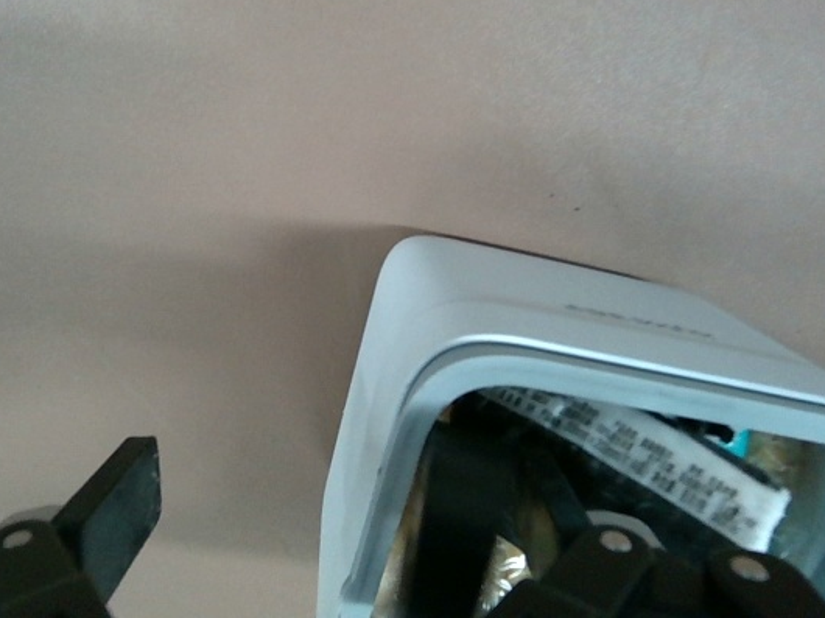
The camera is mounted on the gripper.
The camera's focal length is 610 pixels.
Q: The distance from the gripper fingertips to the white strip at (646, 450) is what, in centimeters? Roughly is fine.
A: 8 cm.
